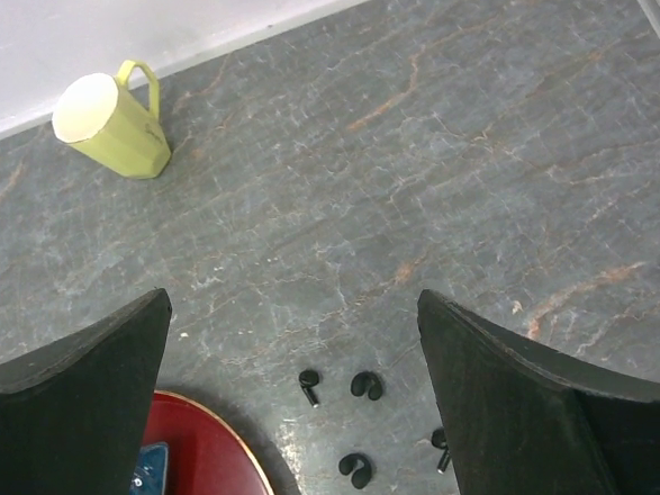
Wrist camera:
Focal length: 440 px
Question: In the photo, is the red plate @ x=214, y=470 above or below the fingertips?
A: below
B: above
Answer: A

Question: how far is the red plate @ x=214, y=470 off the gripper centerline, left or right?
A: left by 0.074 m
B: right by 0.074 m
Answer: A

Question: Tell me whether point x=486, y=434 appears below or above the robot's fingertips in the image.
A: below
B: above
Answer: A

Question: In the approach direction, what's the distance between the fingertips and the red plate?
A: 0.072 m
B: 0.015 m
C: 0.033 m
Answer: B

